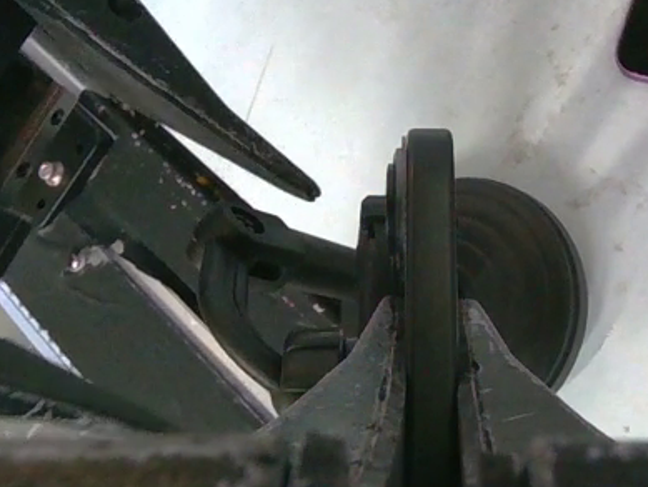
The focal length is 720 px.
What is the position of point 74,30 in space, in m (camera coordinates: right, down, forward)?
(-0.061, -0.053, 0.188)

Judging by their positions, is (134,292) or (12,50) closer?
(12,50)

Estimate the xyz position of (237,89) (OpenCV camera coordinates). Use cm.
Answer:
(-4.5, -8.3, 39.8)

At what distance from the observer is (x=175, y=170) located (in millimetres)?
408

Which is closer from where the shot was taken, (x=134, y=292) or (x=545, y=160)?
(x=545, y=160)

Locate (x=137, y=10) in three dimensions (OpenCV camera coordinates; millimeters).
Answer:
(-48, -61, 197)

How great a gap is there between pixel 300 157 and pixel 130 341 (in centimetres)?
13.4

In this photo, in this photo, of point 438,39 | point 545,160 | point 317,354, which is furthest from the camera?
point 438,39

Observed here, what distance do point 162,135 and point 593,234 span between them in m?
0.245

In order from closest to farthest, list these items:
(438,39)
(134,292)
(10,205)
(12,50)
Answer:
(12,50) < (10,205) < (438,39) < (134,292)

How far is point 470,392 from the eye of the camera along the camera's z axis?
0.094 m

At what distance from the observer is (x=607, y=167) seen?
0.980 ft

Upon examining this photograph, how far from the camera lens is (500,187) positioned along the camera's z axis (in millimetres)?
306

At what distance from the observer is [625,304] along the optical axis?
0.288m

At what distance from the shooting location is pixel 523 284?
0.285m

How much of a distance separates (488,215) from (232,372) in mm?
156

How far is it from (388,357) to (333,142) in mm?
265

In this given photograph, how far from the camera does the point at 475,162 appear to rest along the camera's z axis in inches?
12.91

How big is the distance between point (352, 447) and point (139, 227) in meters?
0.351

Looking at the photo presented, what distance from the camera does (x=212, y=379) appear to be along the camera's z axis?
37.5cm

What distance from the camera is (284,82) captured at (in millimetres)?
385

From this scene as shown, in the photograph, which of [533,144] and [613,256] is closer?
[613,256]
